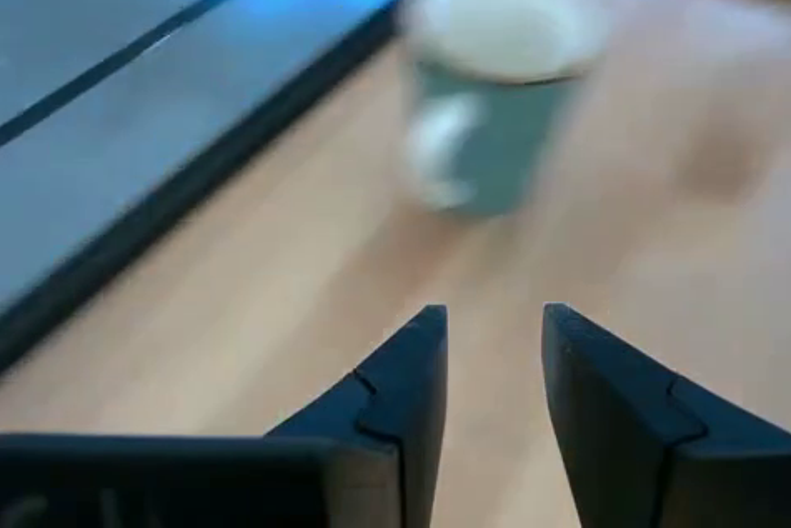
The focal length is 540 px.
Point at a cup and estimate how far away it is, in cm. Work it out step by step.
Position in the image: (502, 30)
Edge pixels: (408, 49), (554, 126)
Apparent size = √((554 - 408)² + (126 - 49)²) = 165 px
Physical size ≈ 8.4 cm
Distance = focal length · physical size / apparent size = 540 · 8.4 / 165 = 27.5 cm
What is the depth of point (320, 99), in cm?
38.6
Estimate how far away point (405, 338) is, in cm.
8.6
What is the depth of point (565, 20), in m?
0.261
